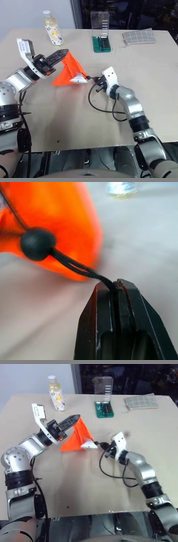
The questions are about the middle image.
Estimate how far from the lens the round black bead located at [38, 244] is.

3.3 in.

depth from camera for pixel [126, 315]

2.5 in.

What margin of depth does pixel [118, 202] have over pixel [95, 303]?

12.3 in.

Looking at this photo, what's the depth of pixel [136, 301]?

2.6 in.

